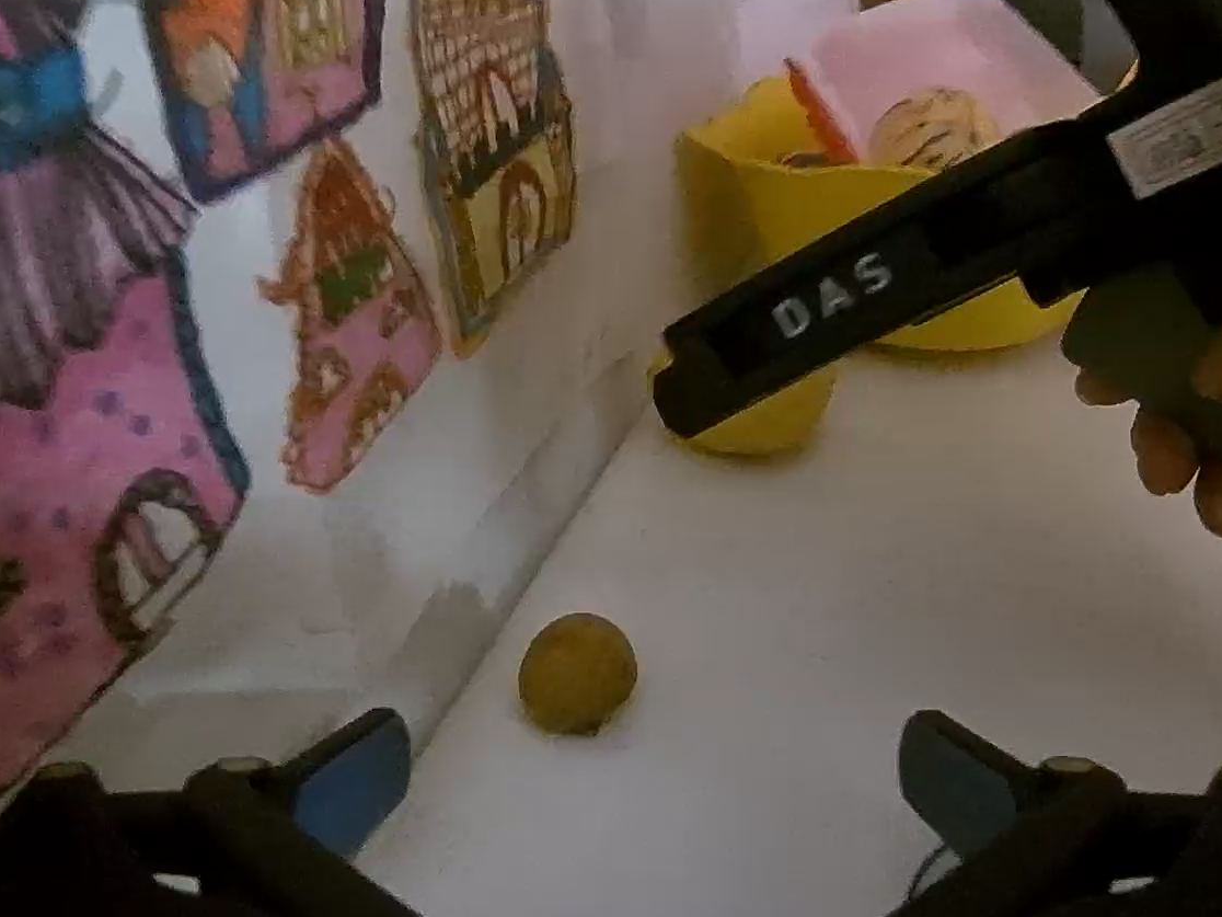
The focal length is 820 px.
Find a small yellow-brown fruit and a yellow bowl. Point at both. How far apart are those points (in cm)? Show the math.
Small yellow-brown fruit: pixel (577, 673), depth: about 18.5 cm
Yellow bowl: pixel (759, 208), depth: about 31.6 cm
Difference in the image plane: about 17.5 cm
Depth difference = 31.6 - 18.5 = 13.1 cm
Distance = sqrt(difference in the image plane^2 + depth difference^2) = sqrt(17.5^2 + 13.1^2) = 21.9 cm
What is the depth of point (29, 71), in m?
0.061
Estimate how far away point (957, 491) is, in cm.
26.2
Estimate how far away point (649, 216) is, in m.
0.298
